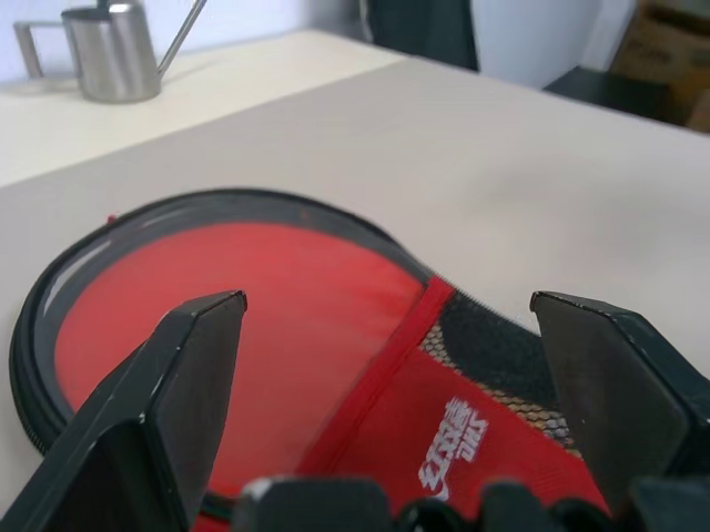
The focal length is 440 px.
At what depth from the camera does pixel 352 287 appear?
0.765 feet

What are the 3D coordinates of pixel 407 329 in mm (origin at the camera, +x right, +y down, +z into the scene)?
(23, 29, 206)

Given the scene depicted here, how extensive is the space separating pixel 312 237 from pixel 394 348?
0.094 meters

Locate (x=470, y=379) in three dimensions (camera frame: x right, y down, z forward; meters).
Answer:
(0.048, 0.047, 0.185)

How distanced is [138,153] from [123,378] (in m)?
0.379

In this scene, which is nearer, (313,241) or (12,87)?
(313,241)

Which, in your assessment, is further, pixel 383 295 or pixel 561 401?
pixel 383 295

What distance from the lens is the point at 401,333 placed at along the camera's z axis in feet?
0.673

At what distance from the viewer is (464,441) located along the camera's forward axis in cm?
16.0

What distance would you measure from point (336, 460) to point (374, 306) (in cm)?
8.6

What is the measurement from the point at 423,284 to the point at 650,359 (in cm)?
17.1

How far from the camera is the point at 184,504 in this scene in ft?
0.215

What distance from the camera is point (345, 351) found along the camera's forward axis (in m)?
0.200

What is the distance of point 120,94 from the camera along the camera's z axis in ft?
1.552

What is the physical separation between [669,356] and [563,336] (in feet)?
0.082

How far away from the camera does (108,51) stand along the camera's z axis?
445 millimetres

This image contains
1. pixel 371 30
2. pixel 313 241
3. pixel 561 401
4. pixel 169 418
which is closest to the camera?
pixel 169 418

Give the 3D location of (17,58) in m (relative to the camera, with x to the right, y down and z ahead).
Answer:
(-0.397, -0.247, 0.495)

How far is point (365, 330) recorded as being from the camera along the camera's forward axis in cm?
21.1

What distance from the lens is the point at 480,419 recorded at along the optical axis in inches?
6.60

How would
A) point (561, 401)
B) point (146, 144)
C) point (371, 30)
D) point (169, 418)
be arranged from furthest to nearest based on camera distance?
point (371, 30), point (146, 144), point (561, 401), point (169, 418)

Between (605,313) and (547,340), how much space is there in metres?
0.024

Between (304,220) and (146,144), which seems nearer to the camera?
(304,220)
